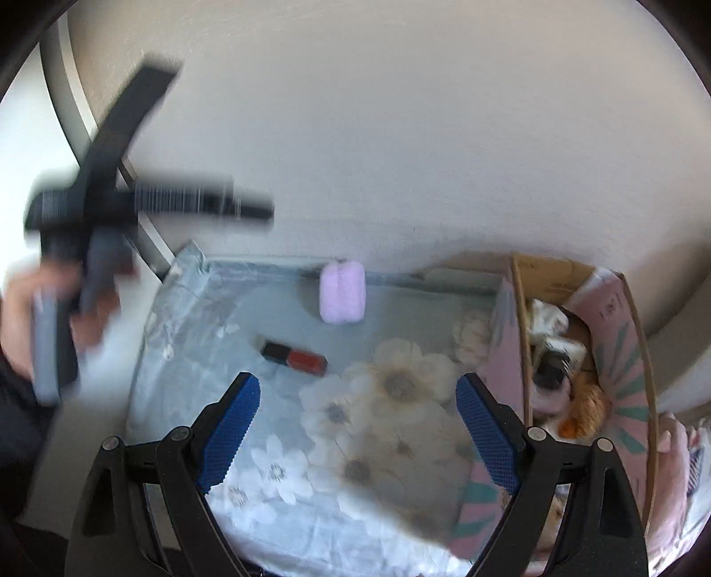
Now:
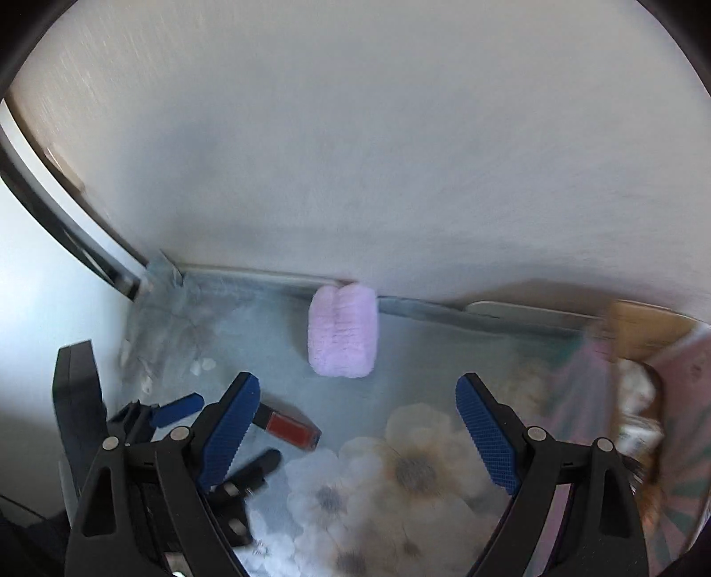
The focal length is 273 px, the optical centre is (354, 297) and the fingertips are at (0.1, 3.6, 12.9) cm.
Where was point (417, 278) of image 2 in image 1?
[391, 255]
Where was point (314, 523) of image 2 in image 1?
[324, 436]
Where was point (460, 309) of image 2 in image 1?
[421, 278]
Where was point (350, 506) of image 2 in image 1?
[352, 416]
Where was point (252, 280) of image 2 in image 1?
[270, 263]
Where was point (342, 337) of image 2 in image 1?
[342, 296]
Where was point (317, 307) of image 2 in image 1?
[324, 276]
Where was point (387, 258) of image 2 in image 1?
[372, 241]
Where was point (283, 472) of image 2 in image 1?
[297, 396]
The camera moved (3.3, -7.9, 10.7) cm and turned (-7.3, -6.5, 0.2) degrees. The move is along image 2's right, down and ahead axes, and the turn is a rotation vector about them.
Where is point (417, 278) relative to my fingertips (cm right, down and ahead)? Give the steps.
In image 1: (391, 255)
Lens distortion: small
Without the rotation = (391, 255) rotated by (7.3, 6.5, -0.2) degrees = (425, 217)
Disparity in y = 217 - 278 = -61 px
Pixels from centre = 217 - 297 = -80 px
Depth = (focal length * move down - pixels from centre * move ahead) / disparity = (273 * (-7.9) - (-80) * 10.7) / (-61) = (-2156.7 - (-856)) / (-61) = -1300.7 / (-61) = 21.3 cm
Right of the camera = (x - centre x) * depth / focal length = (417 - 354) * 21.3 / 273 = 4.9 cm
Down from the camera = (y - centre y) * depth / focal length = (278 - 297) * 21.3 / 273 = -1.5 cm
Offset = (right, down, depth) - fingertips = (4.9, -1.5, 21.3) - (0.1, 3.6, 12.9) = (4.8, -5.1, 8.4) cm
Between the fingers? no
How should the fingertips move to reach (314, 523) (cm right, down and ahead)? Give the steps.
In image 1: (324, 436)
Lens distortion: too large to triangulate
Depth by eye: about 16.9 cm
Right of the camera: about -3.4 cm
Down from the camera: about 19.1 cm
Offset = (right, down, depth) - fingertips = (-3.4, 19.1, 16.9) - (0.1, 3.6, 12.9) = (-3.5, 15.5, 4.0) cm
Between the fingers? no
